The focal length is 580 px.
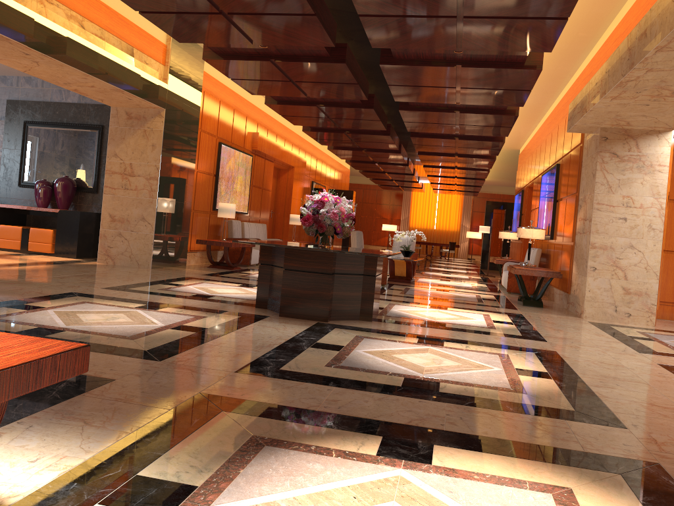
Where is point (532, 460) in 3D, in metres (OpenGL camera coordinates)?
(0.87, -1.03, -2.59)

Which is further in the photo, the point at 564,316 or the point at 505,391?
the point at 564,316

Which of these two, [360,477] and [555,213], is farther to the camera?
[555,213]

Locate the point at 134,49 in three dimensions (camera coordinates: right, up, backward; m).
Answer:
(-3.14, 2.80, -9.06)

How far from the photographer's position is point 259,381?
349cm

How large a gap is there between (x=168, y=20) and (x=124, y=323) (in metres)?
3.94

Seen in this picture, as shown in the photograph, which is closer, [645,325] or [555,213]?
[645,325]

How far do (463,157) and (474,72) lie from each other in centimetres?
843

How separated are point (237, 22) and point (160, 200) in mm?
4190

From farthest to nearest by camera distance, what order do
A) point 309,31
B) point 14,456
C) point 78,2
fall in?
point 78,2 > point 309,31 > point 14,456

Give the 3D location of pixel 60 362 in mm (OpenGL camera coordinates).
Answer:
(-771, -370, -1625)

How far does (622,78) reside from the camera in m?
5.95

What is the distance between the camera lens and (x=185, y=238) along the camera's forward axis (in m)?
11.1

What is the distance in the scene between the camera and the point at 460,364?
4504 mm

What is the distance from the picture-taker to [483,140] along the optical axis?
1342cm

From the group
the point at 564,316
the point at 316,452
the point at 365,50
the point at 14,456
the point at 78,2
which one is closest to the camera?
the point at 14,456

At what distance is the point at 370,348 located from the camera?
4.78m

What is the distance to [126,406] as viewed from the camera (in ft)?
9.27

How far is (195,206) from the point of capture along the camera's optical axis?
38.0ft

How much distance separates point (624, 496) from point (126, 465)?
193 centimetres

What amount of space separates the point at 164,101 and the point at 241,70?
1722mm

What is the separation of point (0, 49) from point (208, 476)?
6.75m

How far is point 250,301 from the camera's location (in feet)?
23.0
